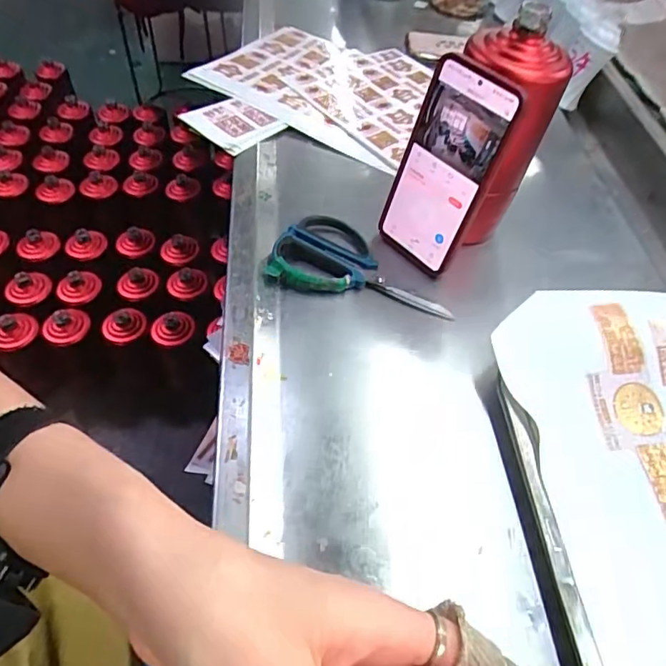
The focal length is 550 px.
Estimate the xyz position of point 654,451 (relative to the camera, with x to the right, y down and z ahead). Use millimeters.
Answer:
(235, 87, 403)

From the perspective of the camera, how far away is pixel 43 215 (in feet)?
3.916

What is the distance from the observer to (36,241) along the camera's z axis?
3.462 feet

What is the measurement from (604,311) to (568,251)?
0.391 ft

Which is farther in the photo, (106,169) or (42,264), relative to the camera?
(106,169)

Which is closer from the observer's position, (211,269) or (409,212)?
(409,212)

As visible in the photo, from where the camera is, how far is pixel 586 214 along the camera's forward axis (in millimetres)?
583

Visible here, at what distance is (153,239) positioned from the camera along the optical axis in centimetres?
108.4

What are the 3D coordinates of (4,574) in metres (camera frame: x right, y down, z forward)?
(-0.149, 0.109, 0.250)

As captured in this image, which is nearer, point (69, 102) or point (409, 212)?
point (409, 212)

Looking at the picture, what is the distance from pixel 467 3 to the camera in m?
0.989

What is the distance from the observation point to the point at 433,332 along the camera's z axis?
463 millimetres

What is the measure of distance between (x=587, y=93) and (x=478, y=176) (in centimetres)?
46.1

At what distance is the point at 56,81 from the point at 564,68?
4.526 feet

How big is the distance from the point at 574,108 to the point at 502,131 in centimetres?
45.4

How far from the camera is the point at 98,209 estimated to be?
3.922 ft

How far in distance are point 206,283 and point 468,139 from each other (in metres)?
0.689

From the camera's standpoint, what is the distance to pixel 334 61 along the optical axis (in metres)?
0.734

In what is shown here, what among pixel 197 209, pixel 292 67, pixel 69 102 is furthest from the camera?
pixel 69 102

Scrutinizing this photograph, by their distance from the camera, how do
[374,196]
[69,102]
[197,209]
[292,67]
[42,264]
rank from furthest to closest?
1. [69,102]
2. [197,209]
3. [42,264]
4. [292,67]
5. [374,196]

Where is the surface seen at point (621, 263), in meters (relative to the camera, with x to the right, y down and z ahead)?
(0.297, -0.072, 0.568)

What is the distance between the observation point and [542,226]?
1.819ft

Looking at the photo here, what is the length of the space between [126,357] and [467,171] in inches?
28.14
